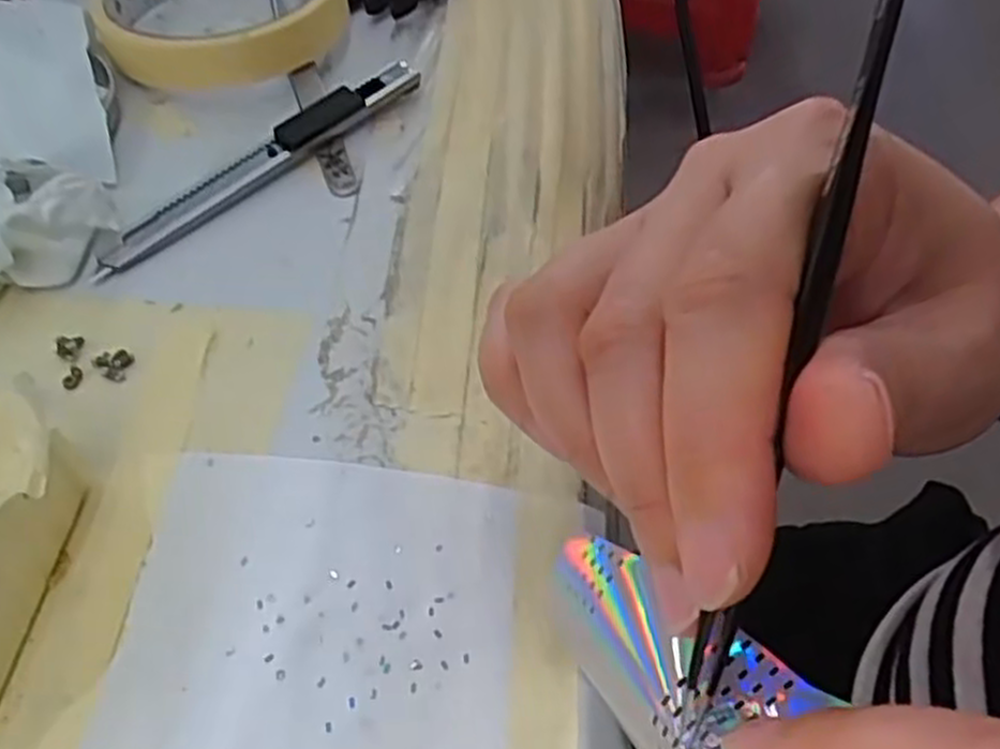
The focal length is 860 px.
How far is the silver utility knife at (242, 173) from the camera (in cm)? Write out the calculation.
Edge pixels: (97, 267), (410, 67)
True size across the line of sight ≈ 11.9 cm
Size in the image = √((410 − 97)² + (267 − 67)²) = 371 px
Distance = focal length × true size ÷ size in the image = 860 × 11.9 ÷ 371 = 27.6 cm
